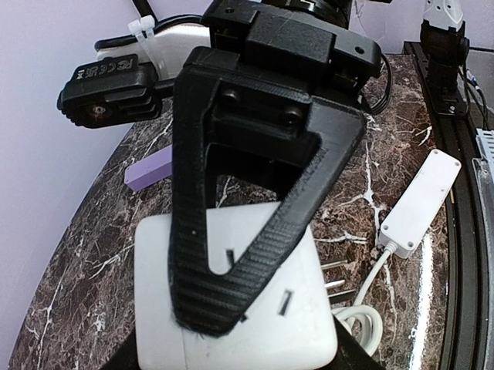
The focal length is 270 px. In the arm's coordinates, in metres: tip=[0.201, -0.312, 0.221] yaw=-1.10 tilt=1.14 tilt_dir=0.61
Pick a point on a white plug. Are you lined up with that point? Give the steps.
White plug: at (404, 229)
Spot straight below the gripper: (246, 325)
Gap right in the picture ≈ 0.135 m
Gap up in the picture ≈ 0.109 m
Picture right, in the arm's axes = (cos(yaw), sin(yaw)) = (cos(-1.10), sin(-1.10)) = (0.454, -0.891)
Picture up, in the arm's axes = (-sin(yaw), cos(yaw)) = (0.891, 0.454)
Move = gap right · picture right + gap up · picture up = 0.135 · (0.454, -0.891) + 0.109 · (0.891, 0.454) = (0.158, -0.071) m
Target = tip + move = (0.201, -0.312) + (0.158, -0.071) = (0.359, -0.383) m
Distance to move = √(0.158² + (-0.071)²) = 0.173 m
Lined up (within 0.02 m)? 0.173 ≥ 0.02, so no
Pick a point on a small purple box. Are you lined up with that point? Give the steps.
Small purple box: at (153, 169)
Spot straight below the gripper: (246, 325)
Gap right in the picture ≈ -0.229 m
Gap up in the picture ≈ 0.314 m
Picture right, in the arm's axes = (cos(yaw), sin(yaw)) = (cos(-1.10), sin(-1.10)) = (0.454, -0.891)
Picture up, in the arm's axes = (-sin(yaw), cos(yaw)) = (0.891, 0.454)
Move = gap right · picture right + gap up · picture up = -0.229 · (0.454, -0.891) + 0.314 · (0.891, 0.454) = (0.176, 0.347) m
Target = tip + move = (0.201, -0.312) + (0.176, 0.347) = (0.377, 0.035) m
Distance to move = √(0.176² + 0.347²) = 0.389 m
Lined up (within 0.02 m)? 0.389 ≥ 0.02, so no
